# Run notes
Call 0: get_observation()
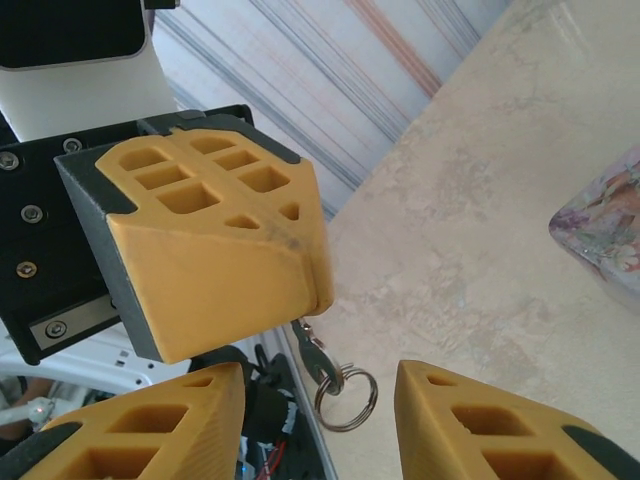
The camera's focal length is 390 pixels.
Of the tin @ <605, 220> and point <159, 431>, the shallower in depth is point <159, 431>.
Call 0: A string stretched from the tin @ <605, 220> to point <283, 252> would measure two hundred fifty millimetres.
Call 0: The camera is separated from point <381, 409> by three hundred ninety-eight millimetres.
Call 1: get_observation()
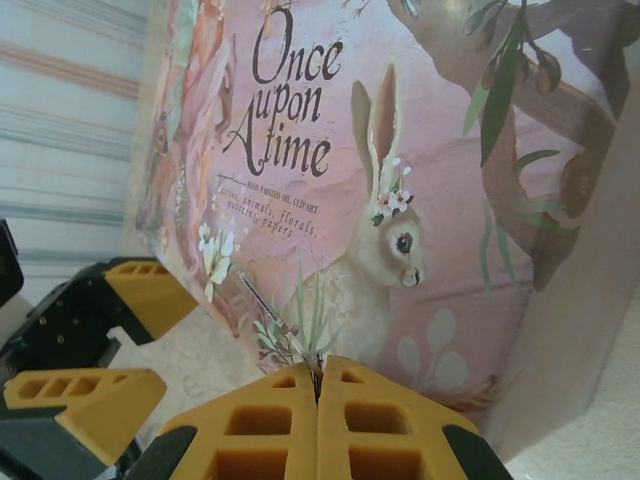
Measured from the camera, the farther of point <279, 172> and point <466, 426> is point <279, 172>.
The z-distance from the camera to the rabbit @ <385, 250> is ninety-one millimetres.
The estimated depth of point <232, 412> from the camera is sixty-nine millimetres.
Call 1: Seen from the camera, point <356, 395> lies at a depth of seventy-four millimetres.
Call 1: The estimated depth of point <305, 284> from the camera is one hundred thirteen millimetres.
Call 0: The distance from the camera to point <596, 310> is two hundred ninety-eight millimetres.
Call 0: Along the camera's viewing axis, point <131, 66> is one hundred twenty-three millimetres out.
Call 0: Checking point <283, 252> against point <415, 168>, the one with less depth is point <283, 252>.
